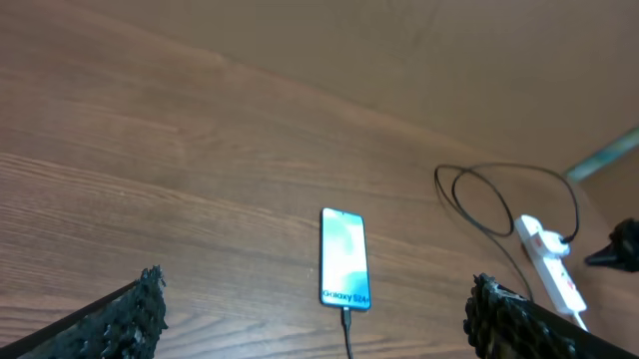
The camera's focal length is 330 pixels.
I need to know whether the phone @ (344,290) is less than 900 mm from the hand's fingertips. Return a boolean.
True
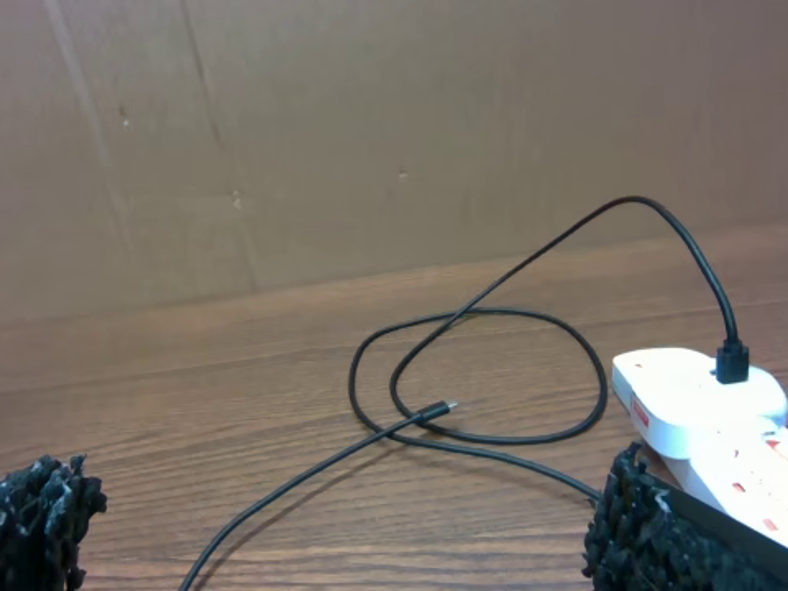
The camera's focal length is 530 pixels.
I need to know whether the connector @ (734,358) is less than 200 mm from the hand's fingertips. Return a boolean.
False
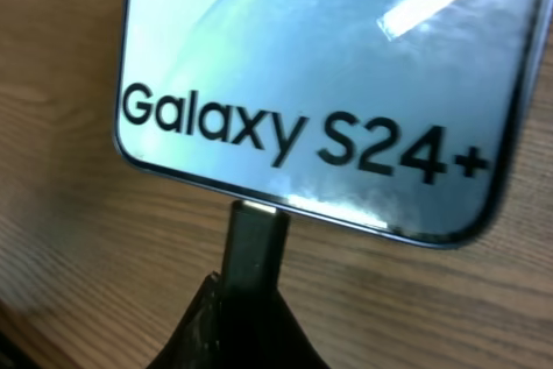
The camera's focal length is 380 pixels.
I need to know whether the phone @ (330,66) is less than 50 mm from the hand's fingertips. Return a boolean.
False
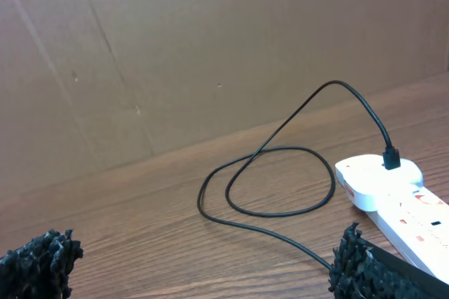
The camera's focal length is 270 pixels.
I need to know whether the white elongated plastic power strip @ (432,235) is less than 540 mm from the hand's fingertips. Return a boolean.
True
